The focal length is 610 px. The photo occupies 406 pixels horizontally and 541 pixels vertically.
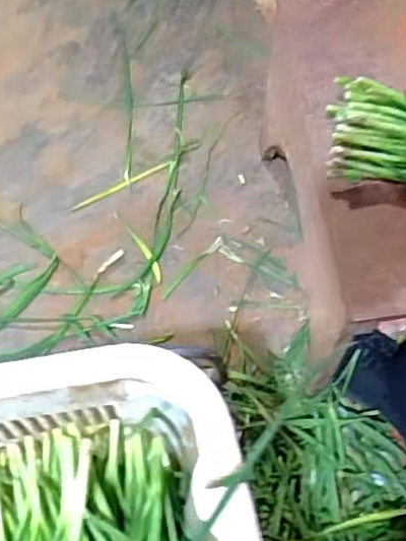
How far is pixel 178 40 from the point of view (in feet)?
3.716

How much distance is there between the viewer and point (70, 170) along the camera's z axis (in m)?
0.975

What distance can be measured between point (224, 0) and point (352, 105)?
0.783 meters

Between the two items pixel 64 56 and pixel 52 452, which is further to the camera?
pixel 64 56

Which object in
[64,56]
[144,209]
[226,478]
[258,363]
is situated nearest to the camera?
[226,478]

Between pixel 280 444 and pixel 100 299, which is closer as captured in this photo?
pixel 280 444

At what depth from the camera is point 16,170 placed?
0.987 meters

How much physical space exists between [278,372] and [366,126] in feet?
1.266

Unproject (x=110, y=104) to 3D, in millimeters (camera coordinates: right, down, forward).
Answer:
(-163, -294, 1060)

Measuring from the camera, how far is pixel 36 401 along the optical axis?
42.9cm

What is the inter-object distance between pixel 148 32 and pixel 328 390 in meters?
0.767

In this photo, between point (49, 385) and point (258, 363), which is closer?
point (49, 385)

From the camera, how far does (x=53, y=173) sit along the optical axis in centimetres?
97.7

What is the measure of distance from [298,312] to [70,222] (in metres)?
0.365

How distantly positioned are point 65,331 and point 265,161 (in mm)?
403

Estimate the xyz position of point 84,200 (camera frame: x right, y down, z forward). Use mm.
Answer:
(-183, -111, 956)

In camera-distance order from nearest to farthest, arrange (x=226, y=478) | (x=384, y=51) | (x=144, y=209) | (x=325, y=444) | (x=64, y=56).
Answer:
(x=226, y=478), (x=384, y=51), (x=325, y=444), (x=144, y=209), (x=64, y=56)

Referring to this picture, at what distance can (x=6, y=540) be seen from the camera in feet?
1.444

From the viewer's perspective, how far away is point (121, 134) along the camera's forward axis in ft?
3.298

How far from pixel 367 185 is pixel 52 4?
2.993 ft

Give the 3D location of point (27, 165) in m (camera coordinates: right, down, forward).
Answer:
(-0.281, -0.170, 0.992)

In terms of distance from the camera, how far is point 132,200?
3.100 feet

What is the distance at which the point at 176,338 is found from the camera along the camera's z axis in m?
0.829
